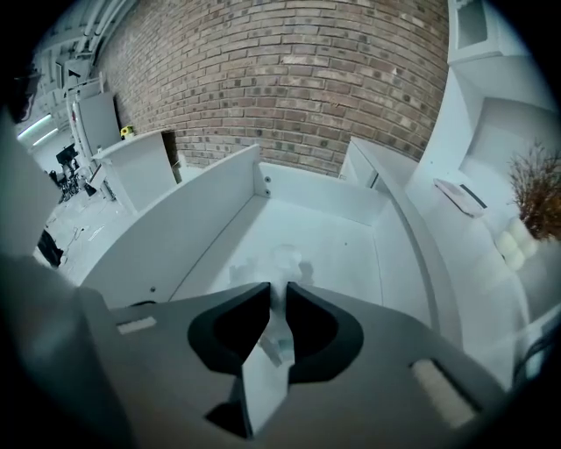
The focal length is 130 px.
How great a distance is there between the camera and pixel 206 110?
26.42 inches

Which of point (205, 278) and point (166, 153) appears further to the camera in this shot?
point (166, 153)

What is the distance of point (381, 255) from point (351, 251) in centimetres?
5.6

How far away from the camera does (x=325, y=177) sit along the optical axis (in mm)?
245

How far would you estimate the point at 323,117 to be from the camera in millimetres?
557

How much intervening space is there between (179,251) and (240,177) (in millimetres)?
166

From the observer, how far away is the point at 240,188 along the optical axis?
0.835 feet

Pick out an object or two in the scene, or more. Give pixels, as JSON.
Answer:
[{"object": "crumpled wad", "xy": [286, 257]}]

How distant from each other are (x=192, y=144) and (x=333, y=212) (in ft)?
3.943

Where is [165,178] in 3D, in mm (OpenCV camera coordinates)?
(-1039, -384, 941)

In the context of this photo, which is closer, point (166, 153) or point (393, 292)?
point (393, 292)

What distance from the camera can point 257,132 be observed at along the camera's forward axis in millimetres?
713

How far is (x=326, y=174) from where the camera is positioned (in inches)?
29.98

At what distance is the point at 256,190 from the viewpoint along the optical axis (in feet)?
1.017

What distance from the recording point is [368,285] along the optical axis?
172 mm

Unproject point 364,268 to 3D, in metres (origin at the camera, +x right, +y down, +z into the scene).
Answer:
(0.139, 0.079, 0.192)

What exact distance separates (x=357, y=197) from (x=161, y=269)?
0.341 m

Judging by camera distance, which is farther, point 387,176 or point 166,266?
point 387,176
